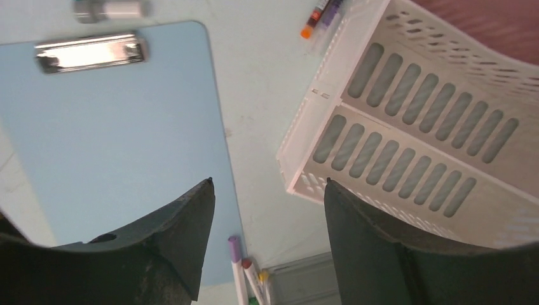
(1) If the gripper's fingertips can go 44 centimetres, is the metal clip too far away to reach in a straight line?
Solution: No
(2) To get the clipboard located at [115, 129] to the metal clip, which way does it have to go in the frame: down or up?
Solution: Up
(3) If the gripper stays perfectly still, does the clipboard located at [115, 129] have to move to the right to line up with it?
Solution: Yes
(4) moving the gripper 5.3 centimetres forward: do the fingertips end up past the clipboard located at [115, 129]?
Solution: No
